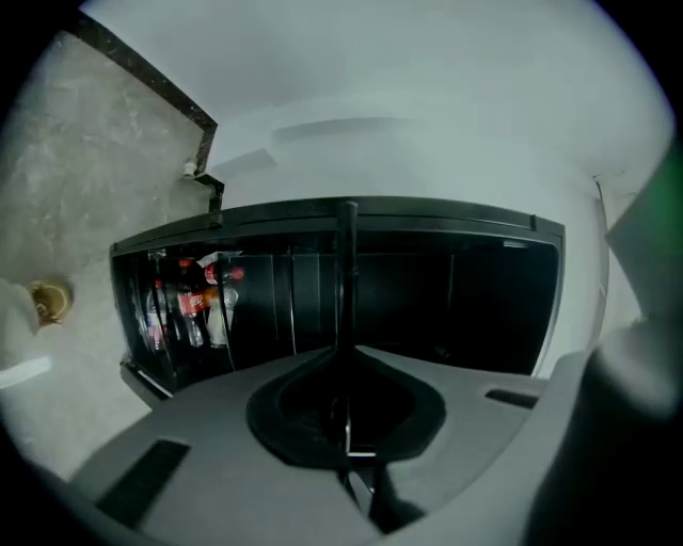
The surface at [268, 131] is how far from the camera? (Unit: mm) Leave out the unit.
479
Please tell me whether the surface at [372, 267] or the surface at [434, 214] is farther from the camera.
surface at [372, 267]
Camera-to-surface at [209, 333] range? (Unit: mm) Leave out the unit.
369
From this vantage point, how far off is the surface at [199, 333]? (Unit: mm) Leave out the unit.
331
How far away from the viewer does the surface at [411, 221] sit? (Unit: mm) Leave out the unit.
141
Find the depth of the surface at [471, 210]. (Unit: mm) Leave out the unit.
132
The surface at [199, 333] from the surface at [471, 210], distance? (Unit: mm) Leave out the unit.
594
